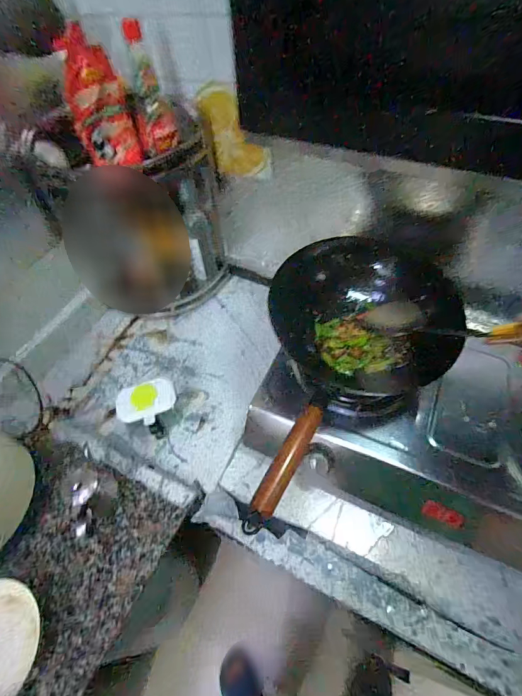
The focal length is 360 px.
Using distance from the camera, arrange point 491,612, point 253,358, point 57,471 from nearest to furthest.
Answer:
point 491,612, point 57,471, point 253,358

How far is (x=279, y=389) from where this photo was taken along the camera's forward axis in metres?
0.679

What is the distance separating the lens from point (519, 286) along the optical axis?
2.290 ft

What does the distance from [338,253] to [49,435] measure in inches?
27.22

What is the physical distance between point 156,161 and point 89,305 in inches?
16.52

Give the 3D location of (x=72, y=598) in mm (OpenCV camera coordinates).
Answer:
(-309, 410, 597)

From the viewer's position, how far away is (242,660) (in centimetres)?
112.4

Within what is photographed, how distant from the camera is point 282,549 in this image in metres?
0.633

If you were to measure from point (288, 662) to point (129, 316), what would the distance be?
1.135 metres

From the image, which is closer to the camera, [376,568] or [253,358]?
[376,568]

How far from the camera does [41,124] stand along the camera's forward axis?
683 mm

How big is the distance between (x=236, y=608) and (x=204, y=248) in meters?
1.134

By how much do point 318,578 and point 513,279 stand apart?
65.1 centimetres

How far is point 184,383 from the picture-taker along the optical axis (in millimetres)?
836

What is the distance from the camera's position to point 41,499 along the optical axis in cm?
67.1

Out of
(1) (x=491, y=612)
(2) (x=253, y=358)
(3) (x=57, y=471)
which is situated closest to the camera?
(1) (x=491, y=612)

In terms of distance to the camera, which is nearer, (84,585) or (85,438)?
(84,585)

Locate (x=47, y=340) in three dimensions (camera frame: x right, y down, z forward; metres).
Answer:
(-0.506, -0.017, 0.862)

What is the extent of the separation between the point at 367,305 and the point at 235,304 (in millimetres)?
400

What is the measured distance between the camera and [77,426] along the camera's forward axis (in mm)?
783

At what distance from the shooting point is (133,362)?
879 mm

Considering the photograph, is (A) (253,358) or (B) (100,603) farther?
(A) (253,358)

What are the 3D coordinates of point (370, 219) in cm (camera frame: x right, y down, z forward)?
(22.1, -25.8, 73.2)
